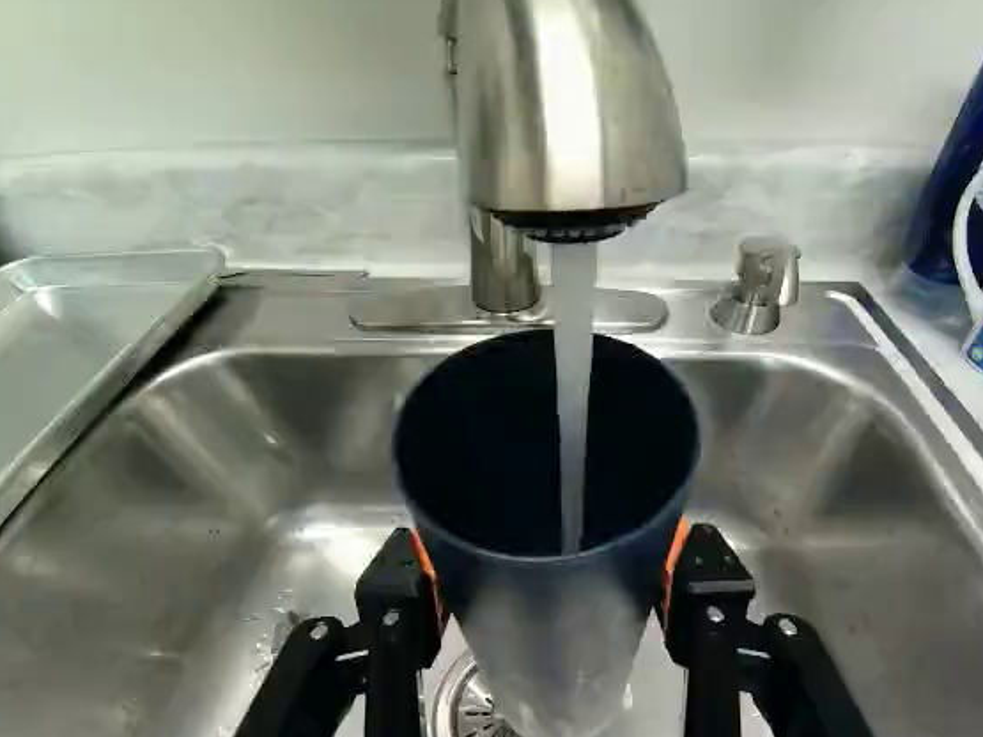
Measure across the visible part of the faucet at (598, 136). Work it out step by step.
Actual size ≈ 4.9 cm
Endpoints: (458, 153), (678, 127)
Size in pixels = sqrt((678 - 458)^2 + (153 - 127)^2) = 222 px
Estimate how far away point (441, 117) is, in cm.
33.7
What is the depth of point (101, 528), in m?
0.265
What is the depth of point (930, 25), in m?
0.280
